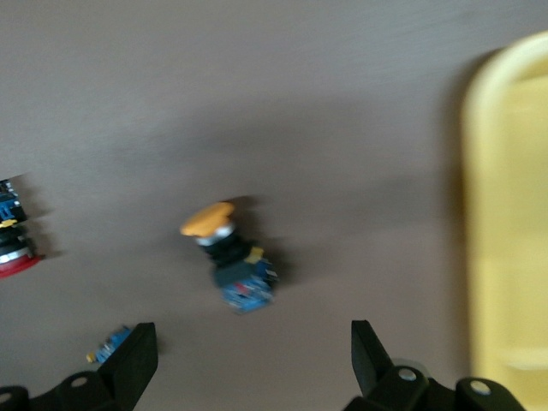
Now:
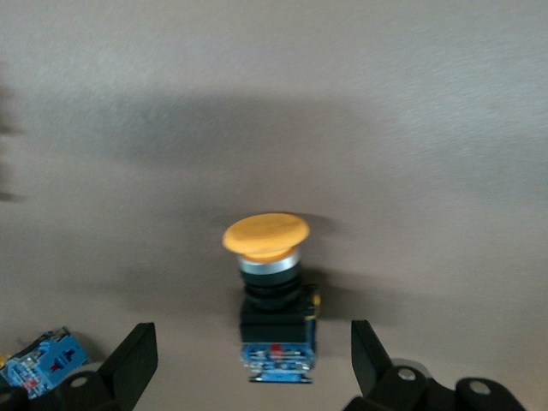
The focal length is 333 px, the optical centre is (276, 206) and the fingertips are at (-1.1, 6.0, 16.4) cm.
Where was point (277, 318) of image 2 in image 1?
[233, 267]
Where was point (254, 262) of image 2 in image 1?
[205, 237]
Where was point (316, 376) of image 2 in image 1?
[277, 299]
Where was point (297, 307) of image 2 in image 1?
[243, 257]
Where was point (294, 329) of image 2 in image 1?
[245, 271]
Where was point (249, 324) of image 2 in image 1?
[219, 277]
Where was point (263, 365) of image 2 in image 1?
[240, 301]
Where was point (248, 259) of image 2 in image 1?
[200, 236]
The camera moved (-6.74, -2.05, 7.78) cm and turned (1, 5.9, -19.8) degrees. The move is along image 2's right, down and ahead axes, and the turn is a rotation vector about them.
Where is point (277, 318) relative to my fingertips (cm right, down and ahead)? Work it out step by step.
Match in image 1: (233, 267)
Lens distortion: small
Without the rotation = (233, 267) rotated by (-1, -5.9, 19.8) degrees = (178, 250)
Parallax in x = 178 - 277 = -99 px
Pixels from centre = 178 - 276 = -98 px
Depth = (focal length · move right - pixels from centre · move ahead) / parallax = (333 · (-6.74) - (-98) · 7.78) / (-99) = (-2244.42 - (-762.44)) / (-99) = -1481.98 / (-99) = 15.0 cm
Right of the camera = (x - centre x) · depth / focal length = (277 - 276) · 15.0 / 333 = 0.0 cm
Down from the camera = (y - centre y) · depth / focal length = (318 - 206) · 15.0 / 333 = 5.0 cm
Offset = (right, down, depth) - fingertips = (0.0, 5.0, 15.0) - (-1.1, 6.0, 16.4) = (1.1, -1.0, -1.4) cm
If I closed now, would that point be between the fingertips? maybe
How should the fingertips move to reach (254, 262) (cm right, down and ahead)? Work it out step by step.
Match in image 1: (205, 237)
Lens distortion: small
Without the rotation = (205, 237) rotated by (-1, -5.9, 19.8) degrees = (161, 211)
Parallax in x = 161 - 254 = -93 px
Pixels from centre = 161 - 276 = -115 px
Depth = (focal length · move right - pixels from centre · move ahead) / parallax = (333 · (-6.74) - (-115) · 7.78) / (-93) = (-2244.42 - (-894.7)) / (-93) = -1349.72 / (-93) = 14.5 cm
Right of the camera = (x - centre x) · depth / focal length = (254 - 276) · 14.5 / 333 = -1.0 cm
Down from the camera = (y - centre y) · depth / focal length = (262 - 206) · 14.5 / 333 = 2.4 cm
Offset = (right, down, depth) - fingertips = (-1.0, 2.4, 14.5) - (-1.1, 6.0, 16.4) = (0.1, -3.6, -1.9) cm
If I closed now, would that point be between the fingertips? no
